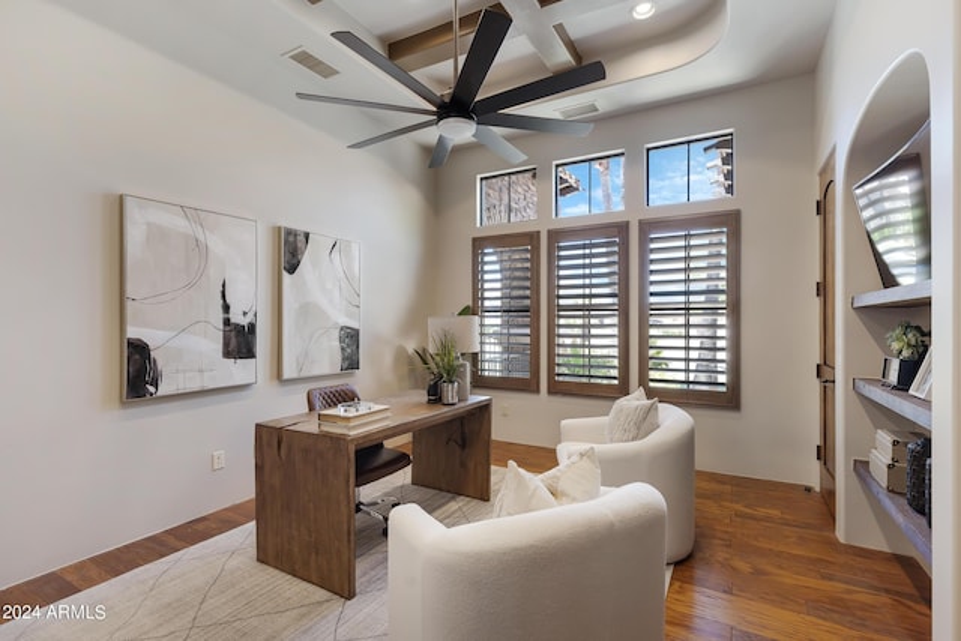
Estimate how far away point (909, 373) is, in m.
2.117
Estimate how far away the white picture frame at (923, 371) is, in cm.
194.0
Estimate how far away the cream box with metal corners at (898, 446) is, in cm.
223.4
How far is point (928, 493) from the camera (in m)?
1.844
